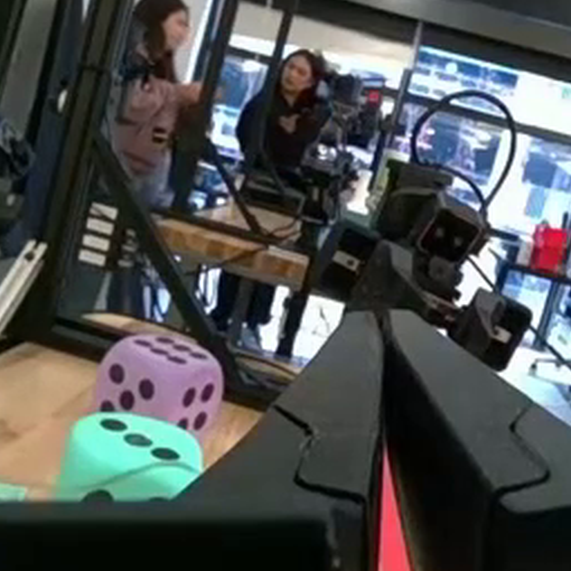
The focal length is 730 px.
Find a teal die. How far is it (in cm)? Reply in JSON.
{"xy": [133, 460], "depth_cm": 41.4}
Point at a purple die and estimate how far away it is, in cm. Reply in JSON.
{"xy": [162, 379], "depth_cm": 58.3}
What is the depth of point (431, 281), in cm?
61.2
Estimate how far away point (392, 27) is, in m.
4.718
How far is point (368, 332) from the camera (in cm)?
9.7
